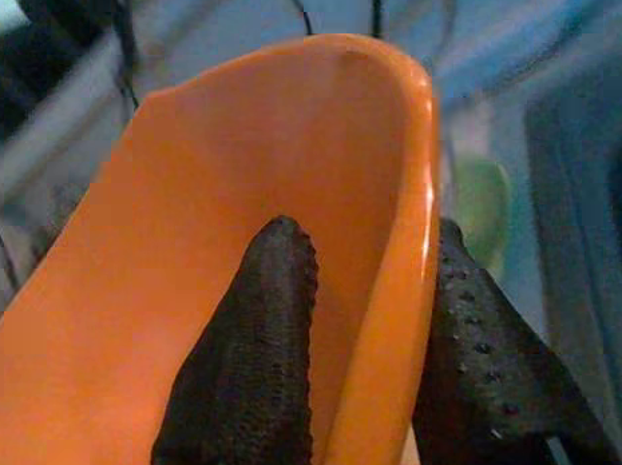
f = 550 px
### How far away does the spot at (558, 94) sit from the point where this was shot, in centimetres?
Roughly 36.1 cm.

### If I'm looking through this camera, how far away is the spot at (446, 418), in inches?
Roughly 2.5 in.

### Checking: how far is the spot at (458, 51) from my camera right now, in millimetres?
Roughly 421 mm.

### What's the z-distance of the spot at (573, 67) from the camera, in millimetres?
Roughly 373 mm.

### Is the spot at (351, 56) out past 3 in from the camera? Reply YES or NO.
YES.

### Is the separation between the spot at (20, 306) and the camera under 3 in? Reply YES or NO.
NO.

